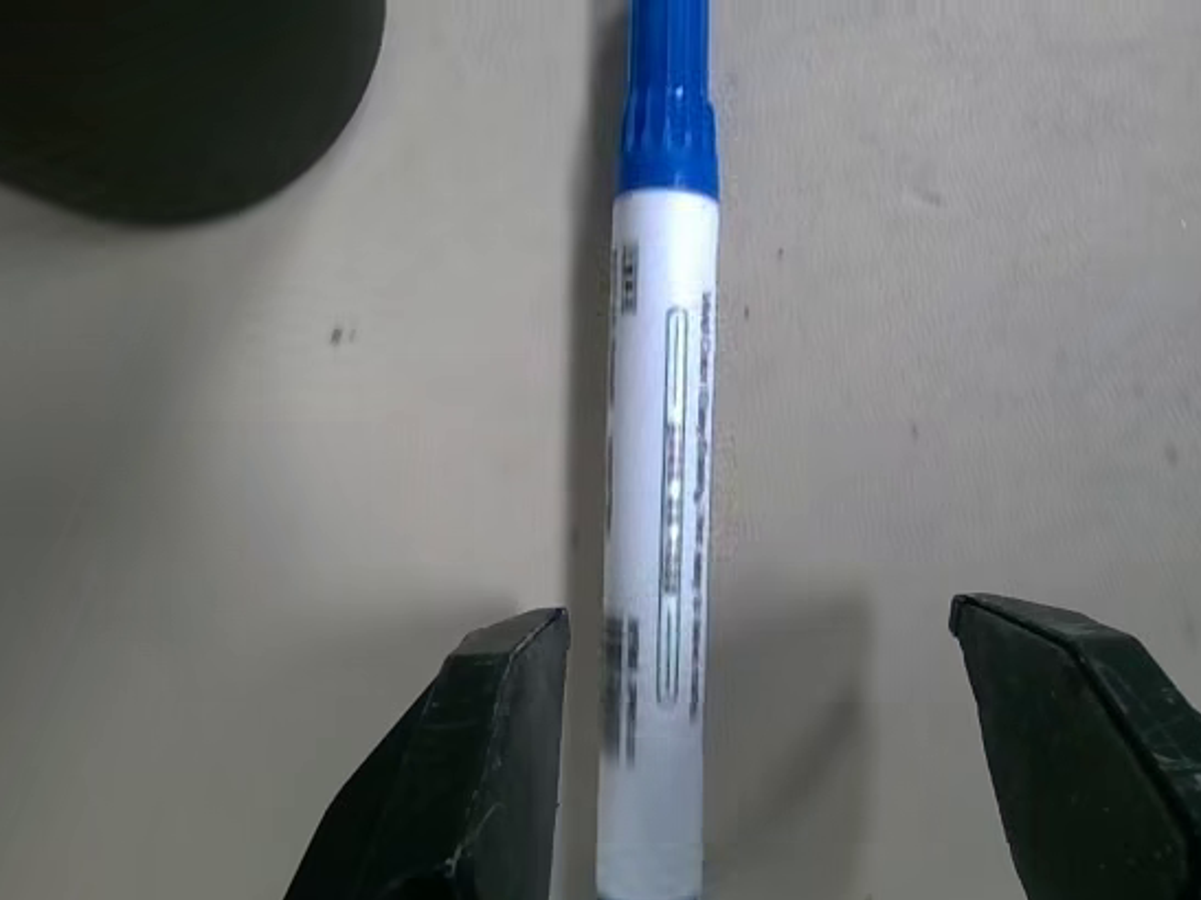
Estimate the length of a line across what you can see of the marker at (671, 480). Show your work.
Actual size ≈ 1.4 cm
Opposite edges: (607, 479), (710, 481)
Apparent size = √((710 − 607)² + (481 − 479)²) = 103 px
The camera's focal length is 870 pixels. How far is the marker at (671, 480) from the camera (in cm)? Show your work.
Distance from the camera = focal length × actual size ÷ apparent size = 870 × 1.4 ÷ 103 = 11.8 cm
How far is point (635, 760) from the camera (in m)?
0.120
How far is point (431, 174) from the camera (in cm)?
11.8
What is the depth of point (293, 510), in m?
0.123
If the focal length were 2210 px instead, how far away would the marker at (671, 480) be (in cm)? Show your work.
Distance from the camera = focal length × actual size ÷ apparent size = 2210 × 1.4 ÷ 103 = 30.0 cm
